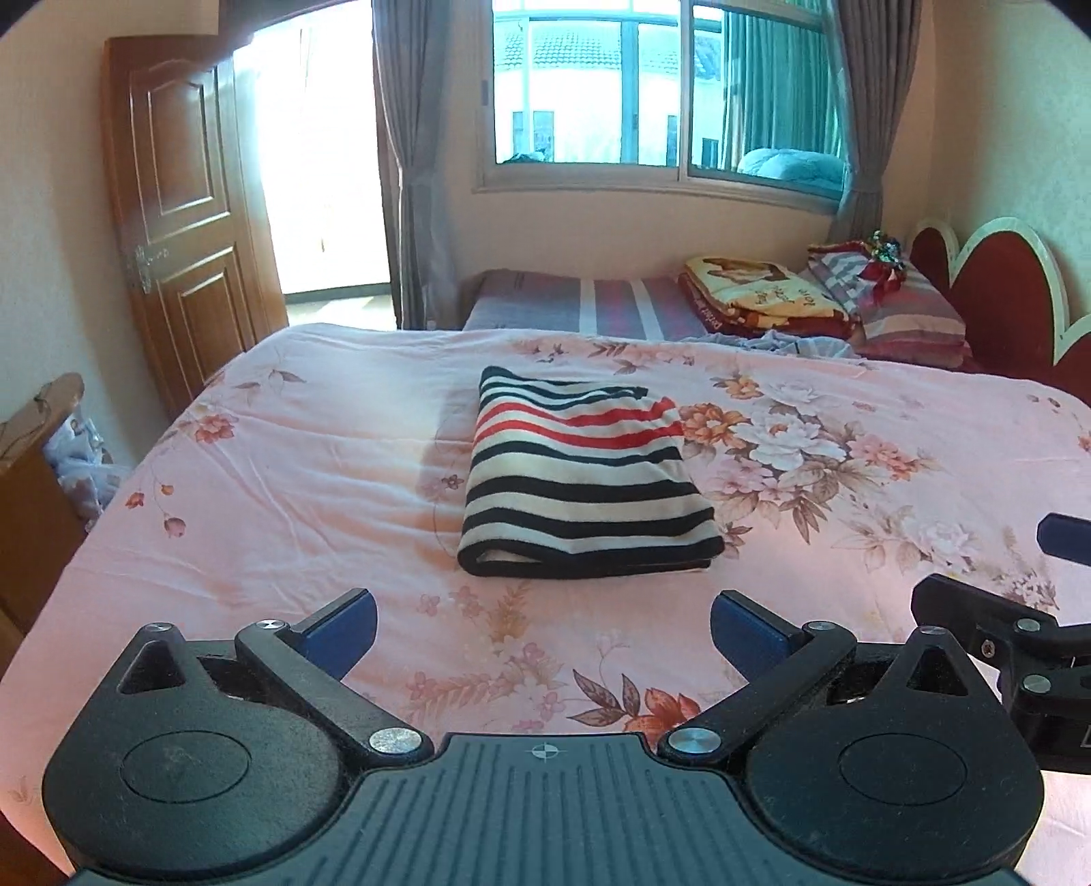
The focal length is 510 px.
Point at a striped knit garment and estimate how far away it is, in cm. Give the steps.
Location: (580, 478)
Endpoints: (469, 468), (706, 498)
Size in pixels = √((706 - 469)² + (498 - 468)²) = 239 px
Physical size ≈ 21.1 cm
Depth = focal length · physical size / size in pixels = 510 · 21.1 / 239 = 45.0 cm
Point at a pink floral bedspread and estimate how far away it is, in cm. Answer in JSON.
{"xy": [273, 491], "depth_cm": 47.8}
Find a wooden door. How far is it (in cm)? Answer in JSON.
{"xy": [185, 225], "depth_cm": 153.7}
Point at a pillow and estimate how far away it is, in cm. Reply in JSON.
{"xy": [901, 307], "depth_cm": 132.3}
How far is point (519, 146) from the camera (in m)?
2.142
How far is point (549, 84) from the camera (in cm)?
203.0
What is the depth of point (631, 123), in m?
2.126
